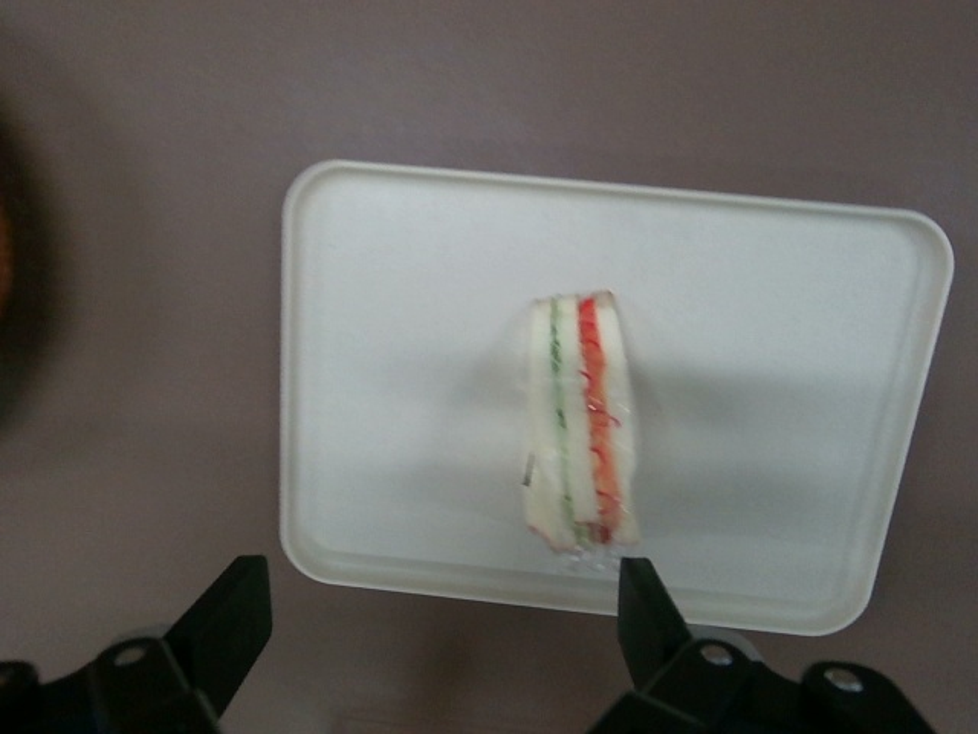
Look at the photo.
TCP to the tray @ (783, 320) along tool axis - 19.2 cm
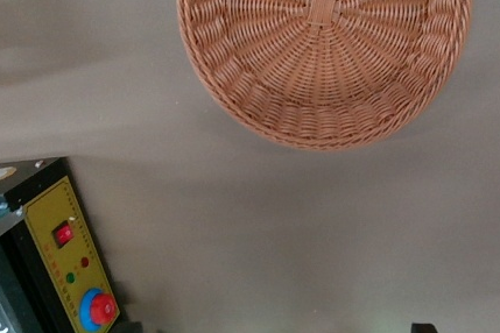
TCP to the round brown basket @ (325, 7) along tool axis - 35.4 cm
